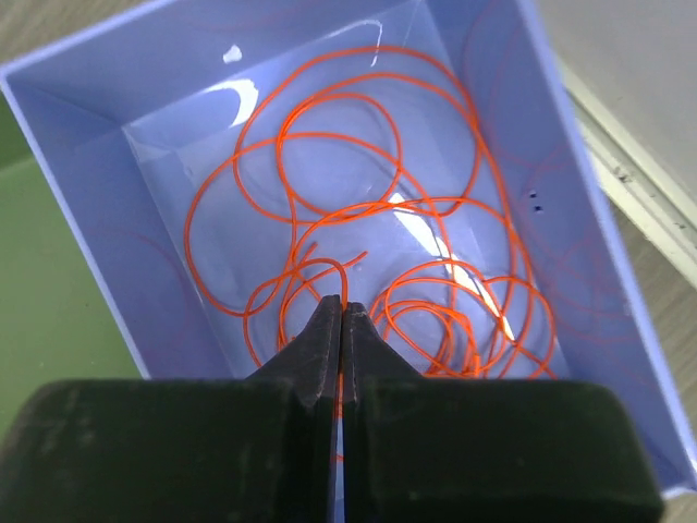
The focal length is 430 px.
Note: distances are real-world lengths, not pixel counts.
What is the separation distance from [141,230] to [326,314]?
4.06 inches

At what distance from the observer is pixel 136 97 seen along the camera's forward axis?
0.599 feet

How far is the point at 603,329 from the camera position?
163mm

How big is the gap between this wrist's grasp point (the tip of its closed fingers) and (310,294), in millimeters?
63

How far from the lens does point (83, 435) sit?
32 mm

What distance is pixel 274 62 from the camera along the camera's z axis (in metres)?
0.200

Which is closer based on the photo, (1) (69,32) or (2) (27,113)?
(2) (27,113)

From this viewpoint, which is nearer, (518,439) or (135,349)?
(518,439)

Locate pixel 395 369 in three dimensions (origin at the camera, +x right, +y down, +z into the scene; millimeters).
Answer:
(9, 22, 87)

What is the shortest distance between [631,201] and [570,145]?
0.119 m

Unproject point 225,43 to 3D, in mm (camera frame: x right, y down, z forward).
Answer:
(-50, -88, 171)

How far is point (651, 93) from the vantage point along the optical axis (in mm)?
210

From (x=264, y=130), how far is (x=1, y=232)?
0.142 metres

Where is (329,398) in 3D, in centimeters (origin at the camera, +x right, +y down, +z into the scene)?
(-0.3, 2.3, 7.2)

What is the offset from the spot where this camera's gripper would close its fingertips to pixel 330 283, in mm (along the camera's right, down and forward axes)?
(-7, -7, 60)

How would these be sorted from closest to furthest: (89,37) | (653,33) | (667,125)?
1. (89,37)
2. (653,33)
3. (667,125)

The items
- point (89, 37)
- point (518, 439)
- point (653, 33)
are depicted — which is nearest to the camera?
point (518, 439)

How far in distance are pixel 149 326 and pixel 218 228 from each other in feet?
0.214

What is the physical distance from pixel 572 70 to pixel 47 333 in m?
0.308

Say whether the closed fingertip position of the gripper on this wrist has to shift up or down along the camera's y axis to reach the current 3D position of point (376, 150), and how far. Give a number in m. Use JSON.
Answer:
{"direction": "up", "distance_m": 0.070}

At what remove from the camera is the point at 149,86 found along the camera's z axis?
0.178 metres

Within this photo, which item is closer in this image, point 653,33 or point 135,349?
point 135,349

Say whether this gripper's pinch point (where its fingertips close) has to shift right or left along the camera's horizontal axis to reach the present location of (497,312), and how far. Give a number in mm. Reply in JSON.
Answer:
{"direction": "right", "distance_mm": 75}

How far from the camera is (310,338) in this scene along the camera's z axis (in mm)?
105

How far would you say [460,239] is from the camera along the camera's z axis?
0.207m

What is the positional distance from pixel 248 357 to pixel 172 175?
0.096 metres

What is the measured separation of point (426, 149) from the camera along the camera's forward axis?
204mm
